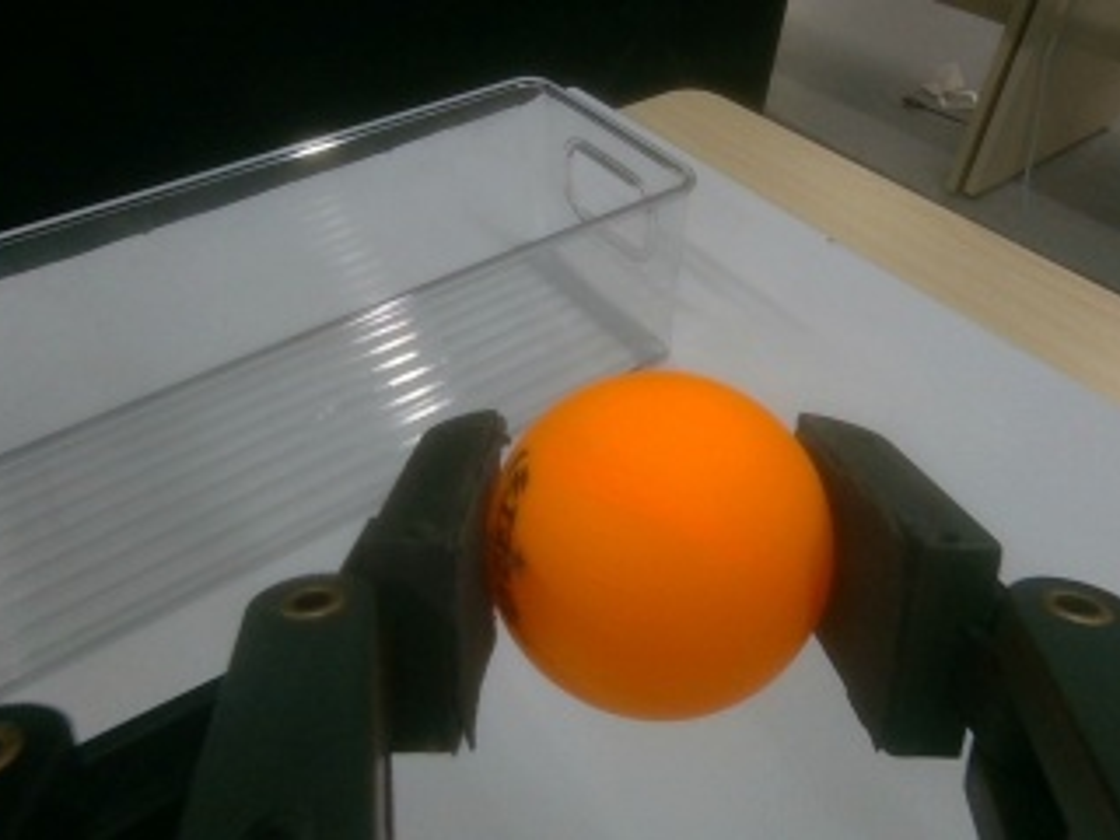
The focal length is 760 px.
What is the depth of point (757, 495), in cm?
7.7
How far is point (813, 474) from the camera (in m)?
0.086
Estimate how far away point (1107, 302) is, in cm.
35.0
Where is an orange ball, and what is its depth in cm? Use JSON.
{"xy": [663, 537], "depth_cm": 7.4}
